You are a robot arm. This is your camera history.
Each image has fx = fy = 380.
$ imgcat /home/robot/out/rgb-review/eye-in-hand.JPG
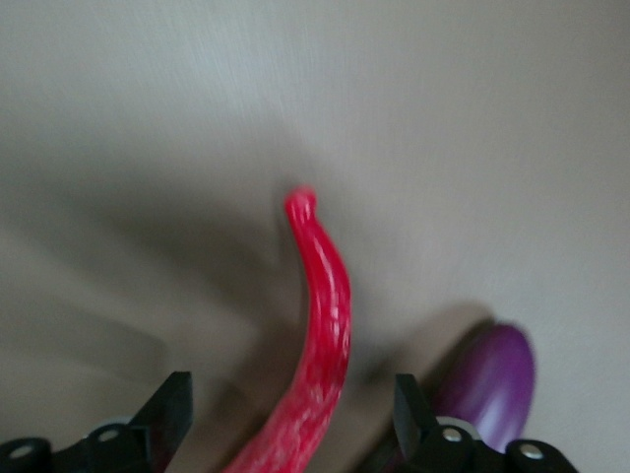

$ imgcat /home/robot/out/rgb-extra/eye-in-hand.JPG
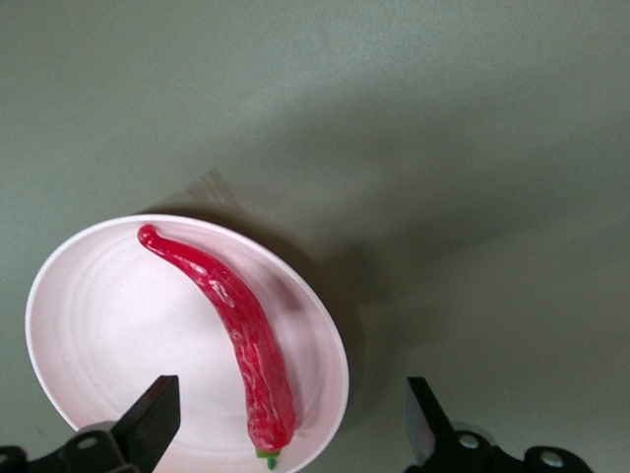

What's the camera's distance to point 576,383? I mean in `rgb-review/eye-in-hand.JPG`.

20.9 cm

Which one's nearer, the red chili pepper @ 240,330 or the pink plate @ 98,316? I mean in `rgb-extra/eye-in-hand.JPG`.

the red chili pepper

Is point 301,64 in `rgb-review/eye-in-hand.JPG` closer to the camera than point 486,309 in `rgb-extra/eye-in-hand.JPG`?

yes

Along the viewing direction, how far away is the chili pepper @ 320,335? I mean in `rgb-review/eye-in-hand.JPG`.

15.0 cm

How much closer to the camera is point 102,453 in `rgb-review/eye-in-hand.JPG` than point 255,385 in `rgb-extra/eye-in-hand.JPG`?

12.1 cm

